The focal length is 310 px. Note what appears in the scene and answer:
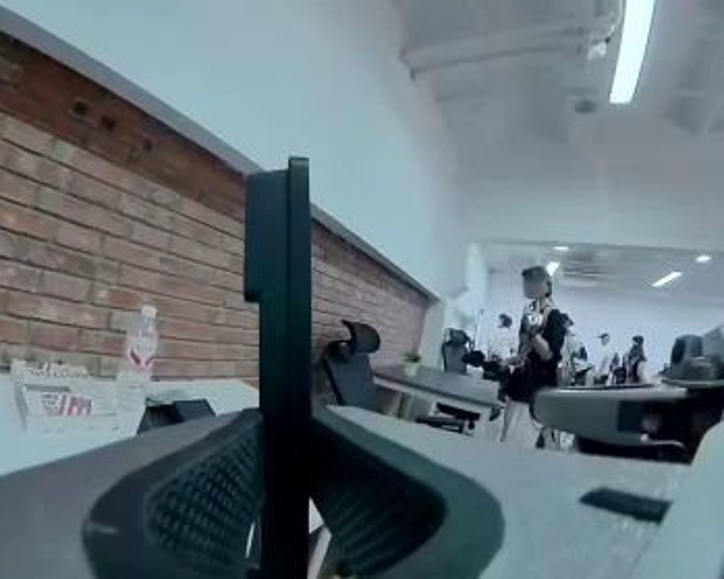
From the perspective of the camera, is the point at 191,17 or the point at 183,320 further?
the point at 183,320

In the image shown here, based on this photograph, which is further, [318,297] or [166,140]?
[318,297]

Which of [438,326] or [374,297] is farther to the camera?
[438,326]

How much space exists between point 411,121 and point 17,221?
2.196 meters

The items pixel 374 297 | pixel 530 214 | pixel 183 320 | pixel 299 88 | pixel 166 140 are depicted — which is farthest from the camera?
pixel 530 214

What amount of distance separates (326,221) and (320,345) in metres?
0.622

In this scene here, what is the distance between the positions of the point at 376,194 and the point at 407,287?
1247 mm

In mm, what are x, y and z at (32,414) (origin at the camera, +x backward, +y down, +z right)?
(-301, 214, -485)

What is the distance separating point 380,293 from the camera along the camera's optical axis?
2.165 m

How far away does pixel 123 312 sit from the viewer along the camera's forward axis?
64.0 cm

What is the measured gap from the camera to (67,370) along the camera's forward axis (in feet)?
1.617

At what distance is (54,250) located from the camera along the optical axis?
467 millimetres

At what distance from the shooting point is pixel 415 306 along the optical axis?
3.012 m

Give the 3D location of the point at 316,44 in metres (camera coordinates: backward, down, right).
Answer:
(-0.994, -0.936, -0.128)

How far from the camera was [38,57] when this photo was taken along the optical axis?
32.9 cm

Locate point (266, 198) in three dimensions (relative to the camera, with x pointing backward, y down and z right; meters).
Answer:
(-0.100, -0.031, -0.032)

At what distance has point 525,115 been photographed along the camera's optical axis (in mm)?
2744

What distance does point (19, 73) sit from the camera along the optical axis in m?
0.307

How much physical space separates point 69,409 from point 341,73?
4.786 ft

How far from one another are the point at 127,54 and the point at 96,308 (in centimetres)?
59.1

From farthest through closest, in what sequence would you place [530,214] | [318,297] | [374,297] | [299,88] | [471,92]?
1. [530,214]
2. [471,92]
3. [374,297]
4. [318,297]
5. [299,88]

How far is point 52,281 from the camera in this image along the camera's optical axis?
471mm

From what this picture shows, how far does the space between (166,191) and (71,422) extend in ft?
2.008
